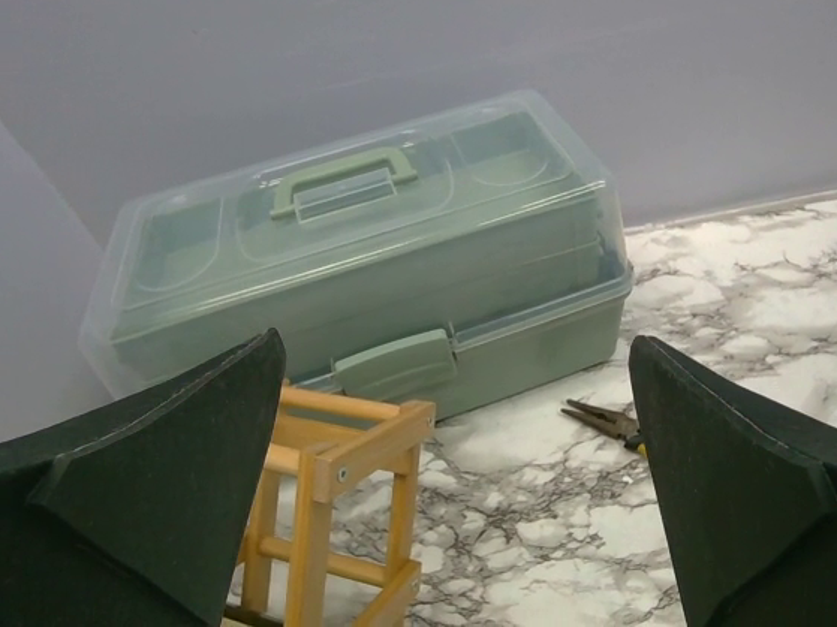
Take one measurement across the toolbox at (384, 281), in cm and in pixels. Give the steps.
True span: about 40.7 cm
Endpoints: (90, 363), (621, 215)
Apparent span = sqrt((621 - 90)^2 + (363 - 215)^2) = 551 px
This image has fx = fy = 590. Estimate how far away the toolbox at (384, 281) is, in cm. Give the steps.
Depth = focal length * true span / apparent span = 590 * 40.7 / 551 = 43.6 cm
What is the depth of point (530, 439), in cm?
52.7
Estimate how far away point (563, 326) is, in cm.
50.6
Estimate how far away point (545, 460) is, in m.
0.508
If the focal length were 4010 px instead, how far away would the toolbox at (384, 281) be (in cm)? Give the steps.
Depth = focal length * true span / apparent span = 4010 * 40.7 / 551 = 296.2 cm
